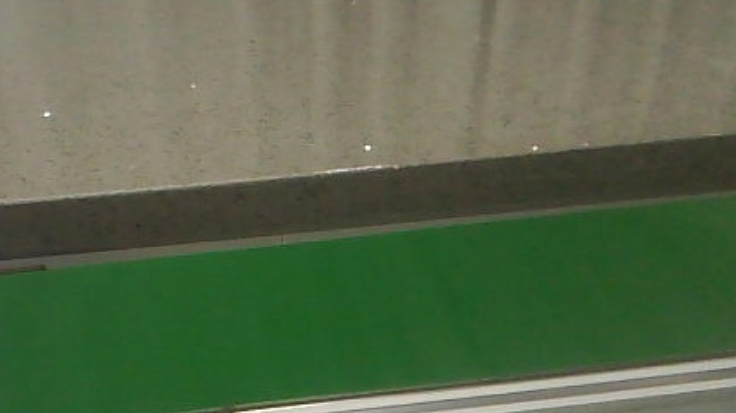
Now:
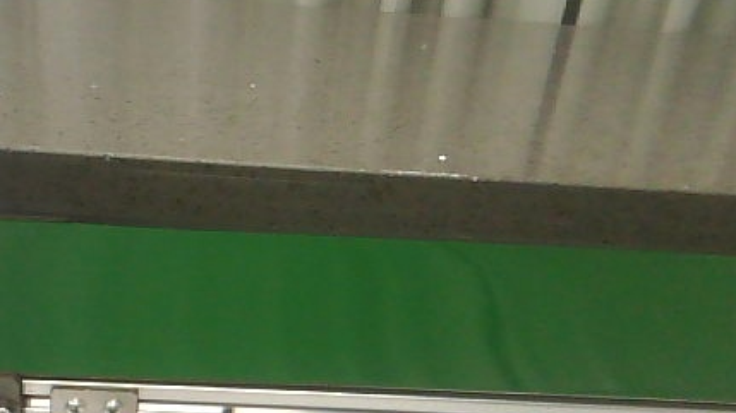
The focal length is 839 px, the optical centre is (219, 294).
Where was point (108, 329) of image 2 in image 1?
[91, 376]
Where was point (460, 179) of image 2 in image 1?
[383, 169]
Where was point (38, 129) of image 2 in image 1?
[3, 178]
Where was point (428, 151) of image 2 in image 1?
[355, 141]
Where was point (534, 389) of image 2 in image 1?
[446, 377]
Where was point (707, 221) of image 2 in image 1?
[609, 171]
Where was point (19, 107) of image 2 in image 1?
out of view
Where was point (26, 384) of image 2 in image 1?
out of view
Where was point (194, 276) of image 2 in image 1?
[158, 308]
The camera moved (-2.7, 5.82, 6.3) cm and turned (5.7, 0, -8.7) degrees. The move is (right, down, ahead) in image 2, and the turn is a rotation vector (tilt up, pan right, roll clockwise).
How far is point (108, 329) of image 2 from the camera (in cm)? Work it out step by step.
In image 1: (91, 376)
Lens distortion: small
With the camera's turn undone = (91, 376) rotated by (-5.7, 0, 8.7) degrees = (72, 440)
Parallax in y = 440 - 329 = 111 px
Pixels from centre = 440 - 294 = 146 px
Depth = (focal length · move down - pixels from centre · move ahead) / parallax = (839 · 5.82 - 146 · 6.3) / 111 = (4882.98 - 919.8) / 111 = 3963.18 / 111 = 35.7 cm
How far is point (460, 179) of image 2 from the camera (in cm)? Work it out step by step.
In image 1: (383, 169)
Lens distortion: small
With the camera's turn undone = (383, 169) rotated by (-5.7, 0, 8.7) degrees = (392, 279)
Parallax in y = 279 - 179 = 100 px
Pixels from centre = 279 - 294 = -15 px
Depth = (focal length · move down - pixels from centre · move ahead) / parallax = (839 · 5.82 - (-15) · 6.3) / 100 = (4882.98 - (-94.5)) / 100 = 4977.48 / 100 = 49.8 cm
